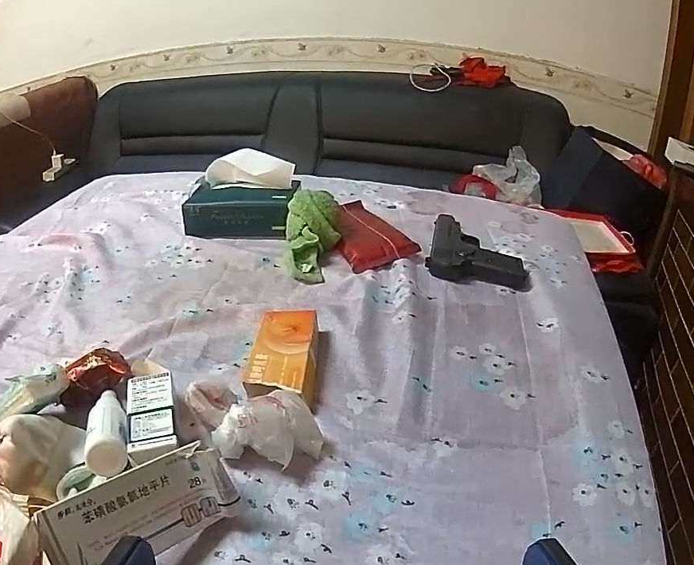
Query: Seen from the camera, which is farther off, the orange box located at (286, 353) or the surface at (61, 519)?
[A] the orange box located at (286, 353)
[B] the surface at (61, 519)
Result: A
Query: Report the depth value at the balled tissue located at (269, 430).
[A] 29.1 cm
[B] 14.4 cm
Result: A
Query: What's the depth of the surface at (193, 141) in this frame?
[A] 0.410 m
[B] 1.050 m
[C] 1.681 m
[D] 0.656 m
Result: C
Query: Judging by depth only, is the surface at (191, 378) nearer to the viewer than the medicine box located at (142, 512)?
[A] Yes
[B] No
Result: B
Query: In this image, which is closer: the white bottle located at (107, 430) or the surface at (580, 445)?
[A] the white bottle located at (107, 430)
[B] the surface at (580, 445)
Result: A
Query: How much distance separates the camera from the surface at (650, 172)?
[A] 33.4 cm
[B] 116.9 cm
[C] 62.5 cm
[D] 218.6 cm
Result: B
